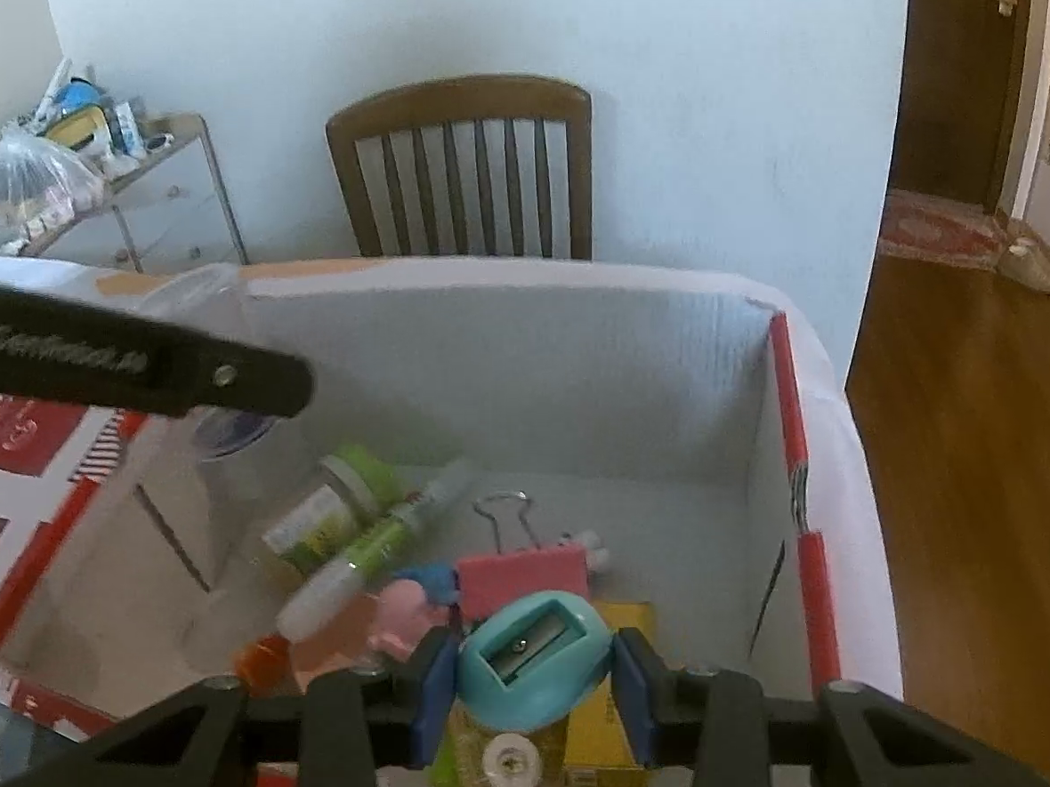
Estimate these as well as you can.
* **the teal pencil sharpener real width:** 3.4 centimetres
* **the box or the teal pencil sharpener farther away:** the box
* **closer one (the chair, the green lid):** the green lid
